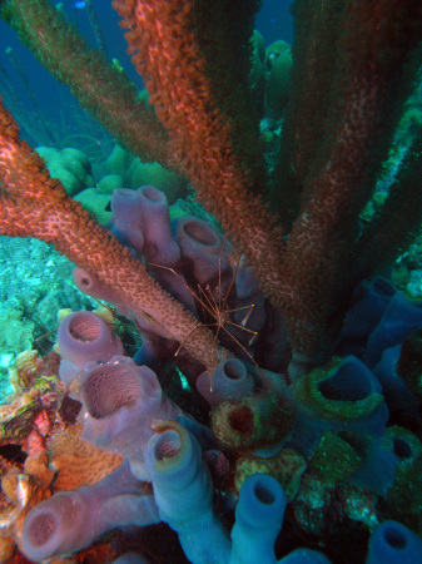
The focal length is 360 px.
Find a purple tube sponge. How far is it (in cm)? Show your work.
Position in the image: (123, 407)
Opposite edges: (110, 360), (140, 478)
Size in the image = sqrt((140 - 110)^2 + (478 - 360)^2) = 122 px
Real size ≈ 8.3 cm
Distance from the camera = focal length * real size / size in the image = 360 * 8.3 / 122 = 24.5 cm
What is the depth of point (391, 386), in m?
0.291
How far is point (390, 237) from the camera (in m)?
0.374
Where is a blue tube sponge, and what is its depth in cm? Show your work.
Position in the image: (85, 342)
Opposite edges: (59, 369), (105, 323)
Size in the image = sqrt((105 - 59)^2 + (369 - 323)^2) = 65 px
Real size ≈ 5.4 cm
Distance from the camera = focal length * real size / size in the image = 360 * 5.4 / 65 = 29.9 cm
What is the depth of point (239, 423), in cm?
25.6
